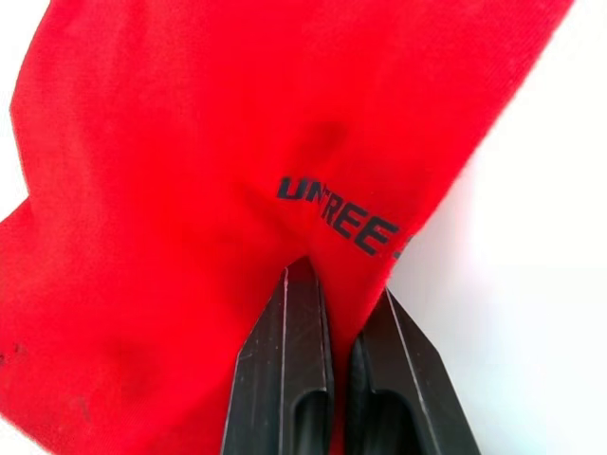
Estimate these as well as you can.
Between the surface at (69, 294) and the surface at (395, 314), the one that comes first in depth is the surface at (395, 314).
Taking depth into account, the surface at (395, 314) and the surface at (214, 237) are 0.055 m apart.
The surface at (120, 90) sits 0.106 m from the camera.
From the viewpoint of this photo, the surface at (110, 324) is 0.107 m away.
The camera is separated from the surface at (214, 237) by 0.100 m.
